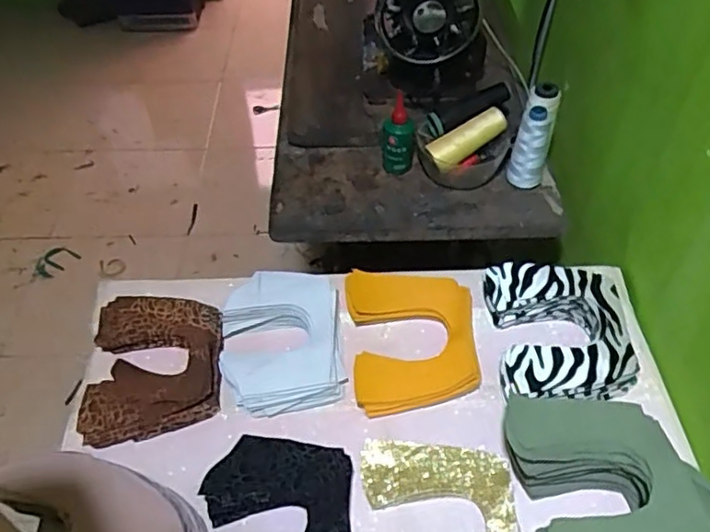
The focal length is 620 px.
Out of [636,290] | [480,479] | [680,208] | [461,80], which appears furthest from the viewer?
[461,80]

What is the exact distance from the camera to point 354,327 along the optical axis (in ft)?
2.287

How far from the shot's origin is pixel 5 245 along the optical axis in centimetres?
191.6

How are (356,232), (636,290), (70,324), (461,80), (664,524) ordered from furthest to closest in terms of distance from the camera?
(70,324) > (461,80) > (356,232) > (636,290) > (664,524)

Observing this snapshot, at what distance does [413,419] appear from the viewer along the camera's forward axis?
2.115ft

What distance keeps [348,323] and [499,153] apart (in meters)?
0.325

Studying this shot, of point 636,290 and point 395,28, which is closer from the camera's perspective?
point 636,290

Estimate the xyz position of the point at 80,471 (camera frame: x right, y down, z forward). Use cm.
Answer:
(-23.8, 17.9, 54.5)

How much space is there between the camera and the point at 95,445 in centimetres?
61.3

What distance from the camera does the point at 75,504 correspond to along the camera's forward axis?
52.9cm

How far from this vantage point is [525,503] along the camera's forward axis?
0.560m

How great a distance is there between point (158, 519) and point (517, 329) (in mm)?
409

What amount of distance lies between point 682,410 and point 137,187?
1.813 m

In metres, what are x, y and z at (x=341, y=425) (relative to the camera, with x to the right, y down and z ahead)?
(-0.014, 0.162, 0.636)

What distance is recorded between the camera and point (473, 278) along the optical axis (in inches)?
28.51

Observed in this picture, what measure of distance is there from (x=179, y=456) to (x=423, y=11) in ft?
2.057

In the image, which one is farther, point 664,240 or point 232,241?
point 232,241

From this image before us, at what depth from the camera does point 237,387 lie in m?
0.630

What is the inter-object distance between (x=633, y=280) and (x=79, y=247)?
160.4cm

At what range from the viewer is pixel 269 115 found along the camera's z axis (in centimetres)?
235.4

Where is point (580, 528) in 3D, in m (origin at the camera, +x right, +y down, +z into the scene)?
(0.175, 0.203, 0.485)

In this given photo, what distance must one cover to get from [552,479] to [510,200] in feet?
1.373
